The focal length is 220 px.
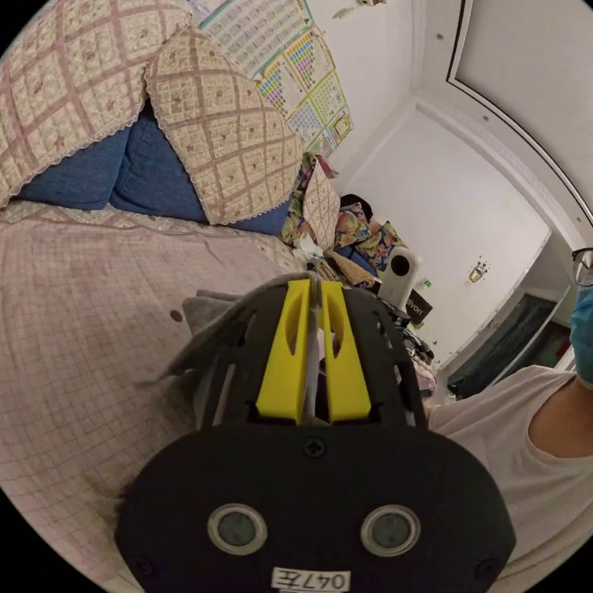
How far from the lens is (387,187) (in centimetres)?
355.8

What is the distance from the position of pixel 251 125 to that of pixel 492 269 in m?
4.57

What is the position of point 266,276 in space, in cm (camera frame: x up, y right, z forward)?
(13.1, -19.9, 139.0)

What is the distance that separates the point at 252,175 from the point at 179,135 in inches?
24.08

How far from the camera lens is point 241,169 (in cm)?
121.0

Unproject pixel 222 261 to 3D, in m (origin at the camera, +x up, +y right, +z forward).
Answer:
(0.189, -0.410, 1.155)

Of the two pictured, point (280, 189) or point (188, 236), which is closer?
point (188, 236)

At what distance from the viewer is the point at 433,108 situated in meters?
2.60

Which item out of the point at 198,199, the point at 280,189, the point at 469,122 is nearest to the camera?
the point at 198,199

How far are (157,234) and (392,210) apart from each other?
3942mm

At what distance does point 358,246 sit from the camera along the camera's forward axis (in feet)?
11.64

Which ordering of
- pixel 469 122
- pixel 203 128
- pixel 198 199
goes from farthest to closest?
pixel 469 122
pixel 198 199
pixel 203 128

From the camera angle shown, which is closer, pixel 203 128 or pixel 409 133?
pixel 203 128

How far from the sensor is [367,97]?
2159 millimetres

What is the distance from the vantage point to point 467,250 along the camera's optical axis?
10.502 ft

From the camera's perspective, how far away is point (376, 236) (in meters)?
3.53

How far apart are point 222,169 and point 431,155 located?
407.8cm

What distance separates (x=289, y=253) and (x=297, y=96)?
1615 mm

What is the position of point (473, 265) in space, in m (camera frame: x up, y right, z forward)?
(0.555, 3.362, 3.213)

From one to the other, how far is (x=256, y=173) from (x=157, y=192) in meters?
0.71

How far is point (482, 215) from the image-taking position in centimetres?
292.4

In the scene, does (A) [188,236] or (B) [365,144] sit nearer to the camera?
(A) [188,236]

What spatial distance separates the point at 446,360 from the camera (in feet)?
12.35
